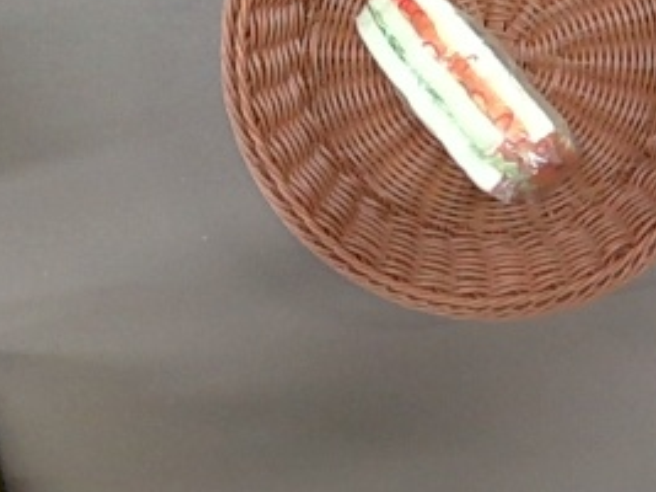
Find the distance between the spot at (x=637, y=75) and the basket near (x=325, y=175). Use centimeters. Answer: roughly 19.3 centimeters
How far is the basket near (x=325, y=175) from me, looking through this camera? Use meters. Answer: roughly 0.570 meters
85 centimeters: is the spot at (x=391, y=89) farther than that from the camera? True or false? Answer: false
